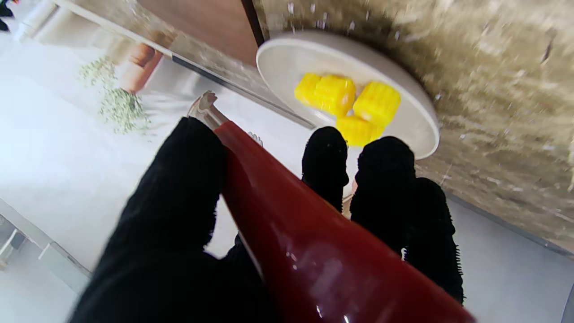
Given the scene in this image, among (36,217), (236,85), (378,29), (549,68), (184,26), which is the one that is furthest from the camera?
(36,217)

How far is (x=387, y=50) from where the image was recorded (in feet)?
0.74

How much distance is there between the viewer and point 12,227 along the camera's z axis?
68.3cm

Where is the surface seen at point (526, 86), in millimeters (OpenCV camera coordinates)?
(180, -60, 184)

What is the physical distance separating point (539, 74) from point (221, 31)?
0.34 m

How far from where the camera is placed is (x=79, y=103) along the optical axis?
2.439 feet

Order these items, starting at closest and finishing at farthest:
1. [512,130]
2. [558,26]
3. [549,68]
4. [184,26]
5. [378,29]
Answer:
1. [558,26]
2. [549,68]
3. [378,29]
4. [512,130]
5. [184,26]

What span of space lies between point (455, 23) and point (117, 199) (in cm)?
82.1

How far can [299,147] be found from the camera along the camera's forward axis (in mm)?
656

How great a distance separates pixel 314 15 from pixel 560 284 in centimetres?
76.5

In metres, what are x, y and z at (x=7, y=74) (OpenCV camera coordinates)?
(-0.927, -0.297, 0.781)

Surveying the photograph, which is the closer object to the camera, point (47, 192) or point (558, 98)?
point (558, 98)

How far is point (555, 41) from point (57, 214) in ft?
3.31

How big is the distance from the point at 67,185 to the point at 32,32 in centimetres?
55.2

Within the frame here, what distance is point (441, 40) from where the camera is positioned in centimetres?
18.6

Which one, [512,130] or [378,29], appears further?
[512,130]

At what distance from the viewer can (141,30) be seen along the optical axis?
575 mm

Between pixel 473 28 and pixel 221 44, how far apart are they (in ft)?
1.09

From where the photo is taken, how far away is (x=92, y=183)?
27.61 inches

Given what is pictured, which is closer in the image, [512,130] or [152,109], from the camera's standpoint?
[512,130]

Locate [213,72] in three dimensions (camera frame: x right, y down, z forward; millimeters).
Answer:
(-189, -228, 598)

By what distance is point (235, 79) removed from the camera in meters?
0.55

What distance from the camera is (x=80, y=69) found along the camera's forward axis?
29.80 inches
